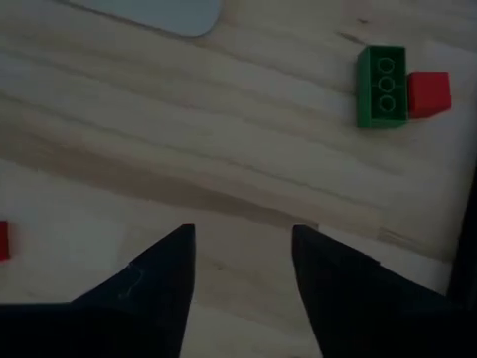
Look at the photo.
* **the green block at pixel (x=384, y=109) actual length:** 6.7 centimeters
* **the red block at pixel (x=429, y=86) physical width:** 3.2 centimeters
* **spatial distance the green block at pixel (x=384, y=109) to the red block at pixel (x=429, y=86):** 3.8 centimeters
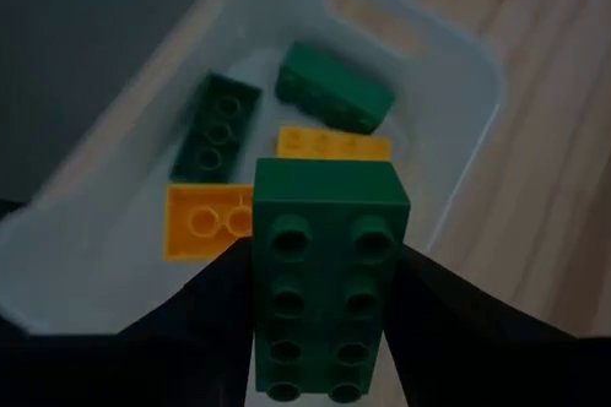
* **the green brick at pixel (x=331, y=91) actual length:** 6.3 centimeters
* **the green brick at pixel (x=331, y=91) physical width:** 3.4 centimeters
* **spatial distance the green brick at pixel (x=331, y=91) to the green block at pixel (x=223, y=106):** 5.9 centimeters
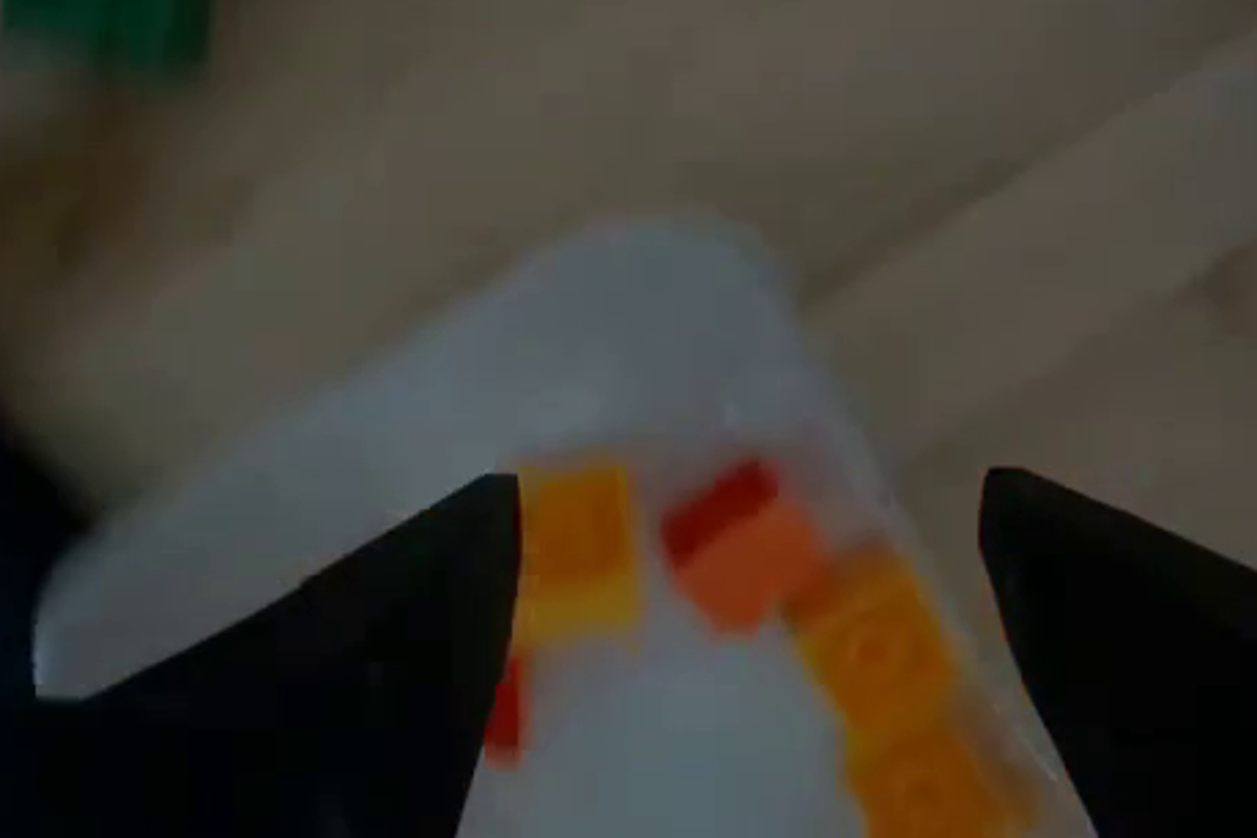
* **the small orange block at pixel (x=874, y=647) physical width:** 2.8 centimeters
